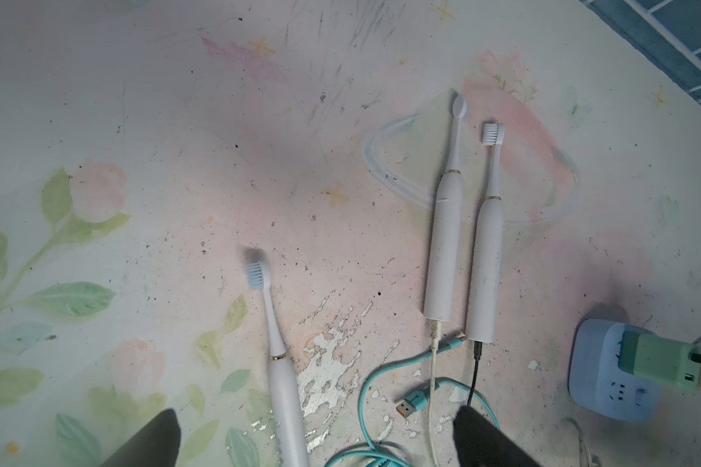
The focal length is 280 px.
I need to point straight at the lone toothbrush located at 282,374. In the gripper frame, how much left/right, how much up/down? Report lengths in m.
0.027 metres left, then 0.098 metres down.
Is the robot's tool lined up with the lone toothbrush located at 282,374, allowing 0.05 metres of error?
No.
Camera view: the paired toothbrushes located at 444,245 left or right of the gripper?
Right.
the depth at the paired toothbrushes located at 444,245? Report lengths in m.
About 0.267 metres.
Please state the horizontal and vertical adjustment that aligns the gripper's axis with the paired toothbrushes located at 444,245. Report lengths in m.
0.123 metres right, then 0.026 metres down.
